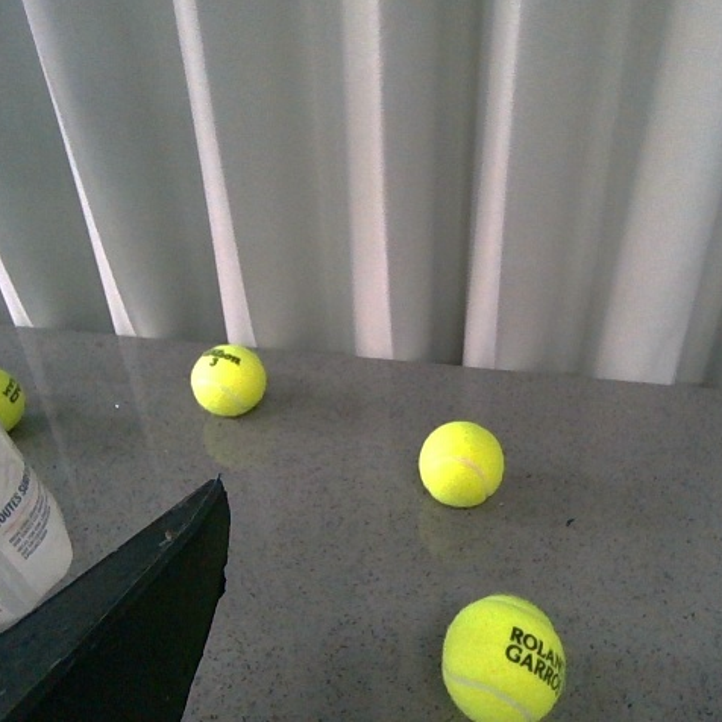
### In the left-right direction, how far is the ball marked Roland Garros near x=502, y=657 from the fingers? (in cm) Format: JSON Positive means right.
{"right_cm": 3.1}

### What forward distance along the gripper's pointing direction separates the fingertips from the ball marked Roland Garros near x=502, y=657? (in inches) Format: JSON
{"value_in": 4.3}

